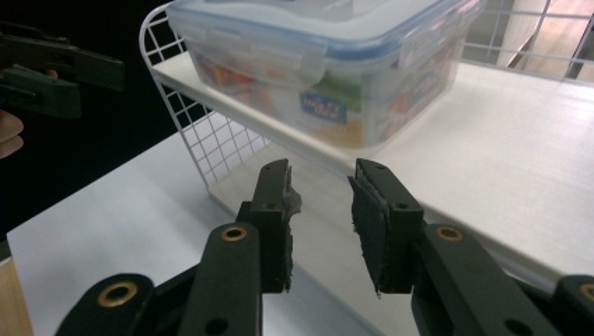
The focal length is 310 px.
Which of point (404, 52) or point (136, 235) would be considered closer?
point (404, 52)

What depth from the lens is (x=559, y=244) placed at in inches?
4.77

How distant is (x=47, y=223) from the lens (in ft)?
1.539

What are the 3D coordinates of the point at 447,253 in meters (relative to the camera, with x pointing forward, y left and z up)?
(0.063, -0.032, -0.018)

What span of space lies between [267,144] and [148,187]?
20.3 cm

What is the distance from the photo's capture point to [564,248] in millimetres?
120

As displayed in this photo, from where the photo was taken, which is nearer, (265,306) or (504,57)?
(265,306)

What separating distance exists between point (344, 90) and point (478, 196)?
81 mm

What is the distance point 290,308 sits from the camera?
318 mm

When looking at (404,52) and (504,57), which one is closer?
(404,52)

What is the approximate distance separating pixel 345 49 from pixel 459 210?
8.9 centimetres

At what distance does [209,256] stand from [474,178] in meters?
0.140

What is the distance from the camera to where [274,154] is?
1.589ft

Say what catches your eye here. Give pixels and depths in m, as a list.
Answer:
- box [329,62]: 0.133 m

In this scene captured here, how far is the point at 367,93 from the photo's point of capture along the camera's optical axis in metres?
0.143

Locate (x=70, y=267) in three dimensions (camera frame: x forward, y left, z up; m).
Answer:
(0.398, 0.298, -0.133)

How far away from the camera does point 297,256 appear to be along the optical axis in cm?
34.4

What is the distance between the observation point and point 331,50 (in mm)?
132
